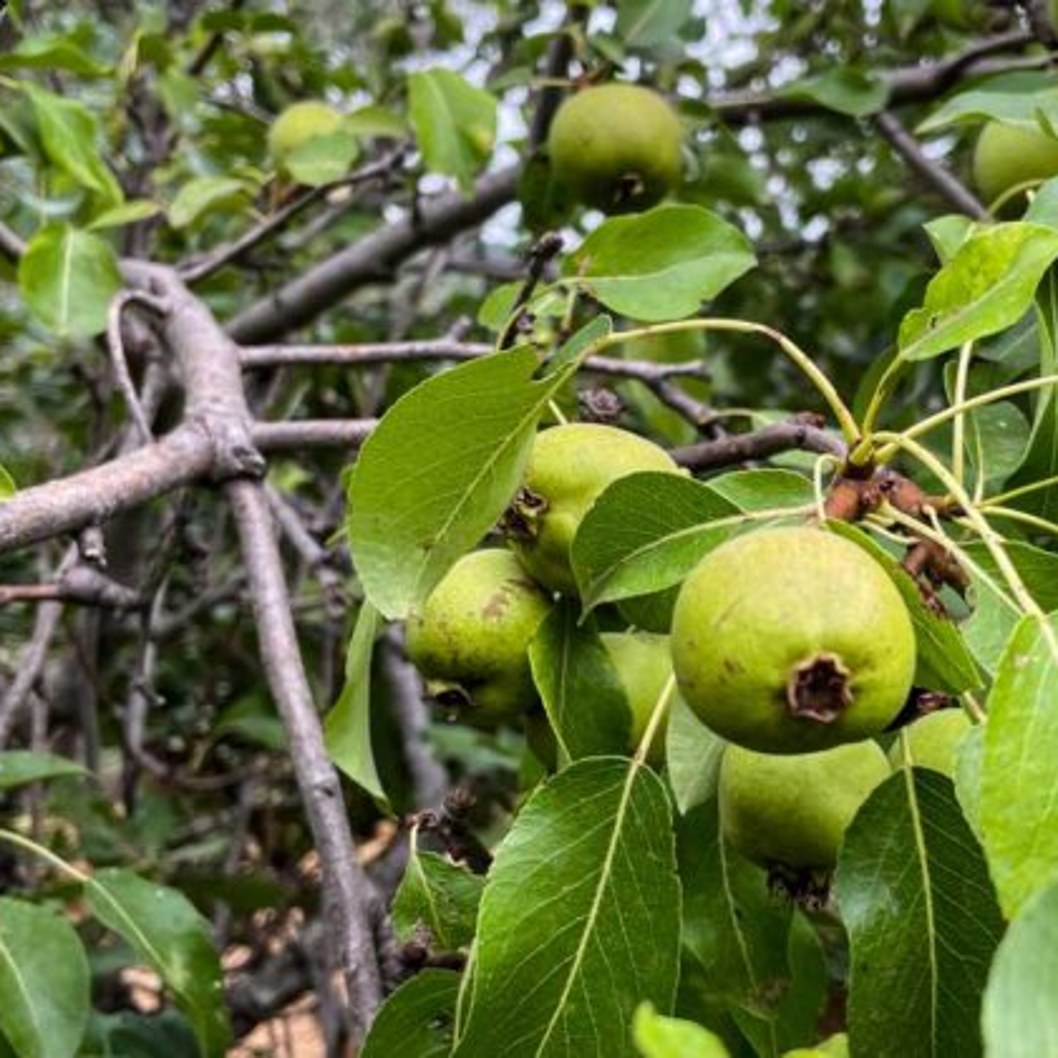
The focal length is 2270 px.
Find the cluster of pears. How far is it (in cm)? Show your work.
Pixel: (721, 651)
Edges: (469, 555), (948, 756)
Apparent span = √((948 − 469)² + (756 − 555)²) = 519 px
Physical span ≈ 7.5 cm
Distance = focal length × physical span / apparent span = 2270 × 7.5 / 519 = 32.8 cm
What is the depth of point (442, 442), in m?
0.37
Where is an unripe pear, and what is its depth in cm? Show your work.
Pixel: (792, 641)
Edges: (673, 613), (915, 671)
Apparent span = √((915 − 673)² + (671 − 613)²) = 249 px
Physical span ≈ 3.5 cm
Distance = focal length × physical span / apparent span = 2270 × 3.5 / 249 = 31.9 cm
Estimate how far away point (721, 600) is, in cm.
32.0
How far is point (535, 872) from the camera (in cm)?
34.7
